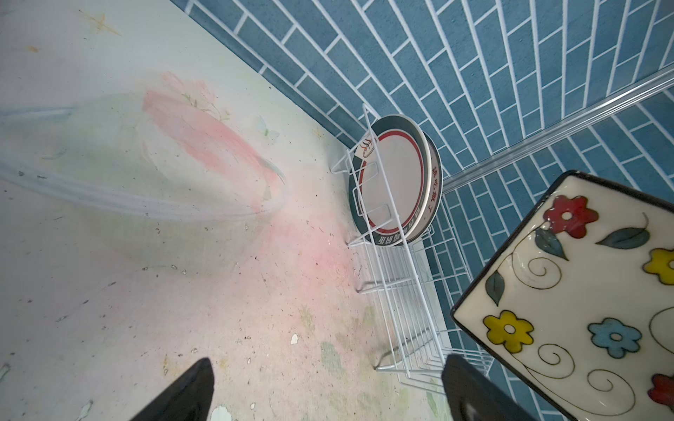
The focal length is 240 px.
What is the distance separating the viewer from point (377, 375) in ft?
1.188

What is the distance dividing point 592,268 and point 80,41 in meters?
0.560

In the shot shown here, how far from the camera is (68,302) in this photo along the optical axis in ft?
0.515

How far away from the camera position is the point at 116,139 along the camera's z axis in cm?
21.0

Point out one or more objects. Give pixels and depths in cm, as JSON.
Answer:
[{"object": "flowered square plate", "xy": [569, 291], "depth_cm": 27.2}]

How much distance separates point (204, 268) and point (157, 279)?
3.9 cm

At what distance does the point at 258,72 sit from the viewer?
0.421 m

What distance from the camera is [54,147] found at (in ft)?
0.583

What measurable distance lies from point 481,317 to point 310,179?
12.40 inches

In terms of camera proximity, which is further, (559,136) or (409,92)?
(559,136)

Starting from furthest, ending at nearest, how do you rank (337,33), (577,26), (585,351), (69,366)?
1. (577,26)
2. (337,33)
3. (585,351)
4. (69,366)

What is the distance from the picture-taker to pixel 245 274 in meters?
0.257

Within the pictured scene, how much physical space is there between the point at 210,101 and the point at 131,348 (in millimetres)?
266

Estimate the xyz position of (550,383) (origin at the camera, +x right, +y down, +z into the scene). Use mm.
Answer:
(253, 168, 268)

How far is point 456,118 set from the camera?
1.842 feet

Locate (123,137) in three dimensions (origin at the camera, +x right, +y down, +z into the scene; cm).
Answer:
(-18.7, -7.5, 21.5)

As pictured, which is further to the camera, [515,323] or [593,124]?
[593,124]

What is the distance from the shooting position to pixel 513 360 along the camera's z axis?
290 mm
